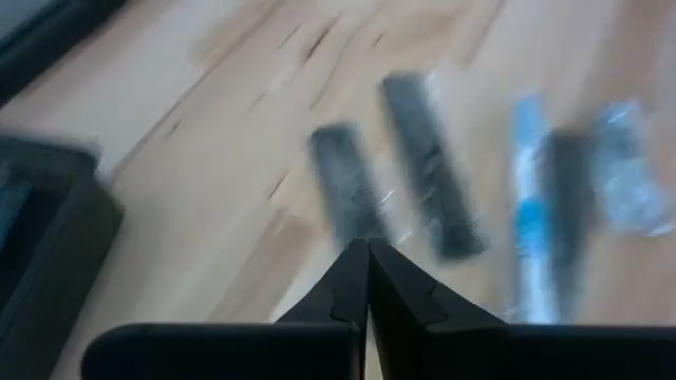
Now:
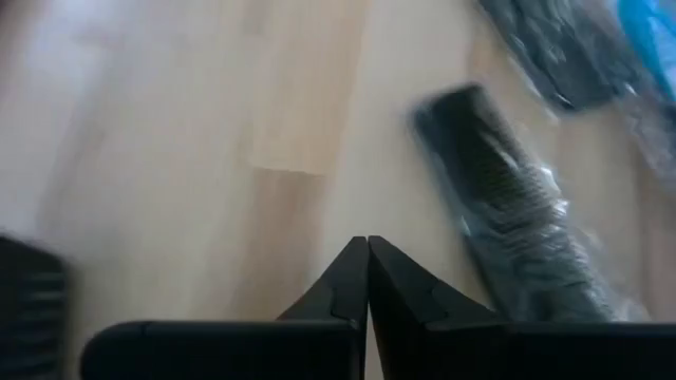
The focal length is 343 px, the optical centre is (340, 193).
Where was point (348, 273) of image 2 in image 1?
on the gripper
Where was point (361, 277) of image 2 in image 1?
on the gripper
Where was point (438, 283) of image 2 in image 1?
on the gripper
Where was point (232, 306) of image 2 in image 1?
[238, 292]
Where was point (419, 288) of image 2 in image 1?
on the gripper
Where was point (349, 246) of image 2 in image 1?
on the gripper
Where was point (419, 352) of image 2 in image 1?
on the gripper
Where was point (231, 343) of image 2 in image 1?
on the gripper
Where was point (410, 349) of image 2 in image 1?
on the gripper
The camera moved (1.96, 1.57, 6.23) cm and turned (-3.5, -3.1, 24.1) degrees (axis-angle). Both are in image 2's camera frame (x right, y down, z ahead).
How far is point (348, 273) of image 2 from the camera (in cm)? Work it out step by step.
Same point in image 1: it moves with the camera, so can't triangulate
Estimated depth ~ 7.7 cm
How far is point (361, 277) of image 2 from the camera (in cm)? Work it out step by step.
Same point in image 1: it moves with the camera, so can't triangulate
Estimated depth ~ 7.6 cm
